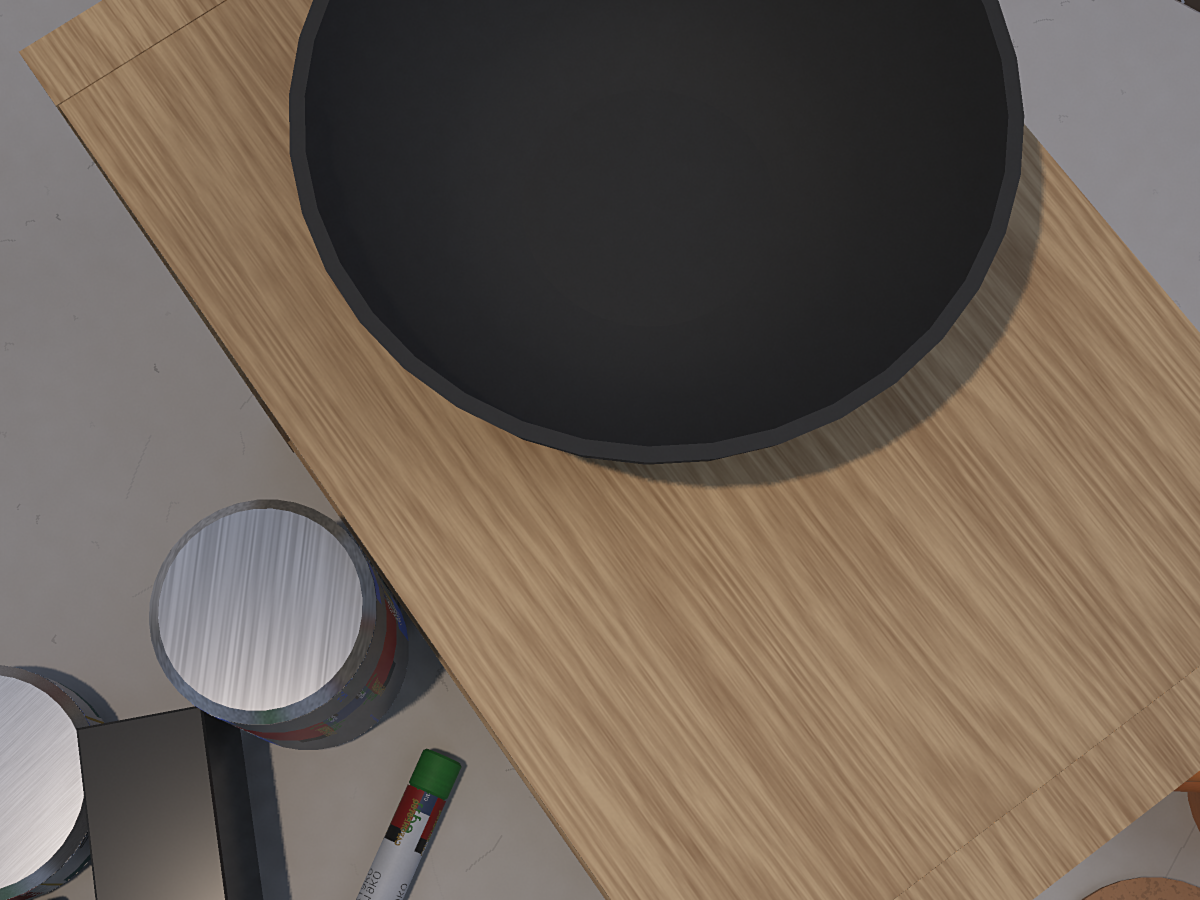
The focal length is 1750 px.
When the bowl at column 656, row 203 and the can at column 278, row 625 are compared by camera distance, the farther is the can.
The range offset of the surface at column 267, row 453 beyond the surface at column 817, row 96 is 31.4 centimetres.
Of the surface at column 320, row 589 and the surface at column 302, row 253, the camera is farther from the surface at column 320, row 589.
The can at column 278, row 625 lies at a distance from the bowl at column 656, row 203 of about 24.5 centimetres.
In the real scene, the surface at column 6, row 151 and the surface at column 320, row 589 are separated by 27.7 centimetres, point to point.
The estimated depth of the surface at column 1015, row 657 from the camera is 35.8 centimetres.
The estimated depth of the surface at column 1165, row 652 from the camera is 35.9 centimetres.
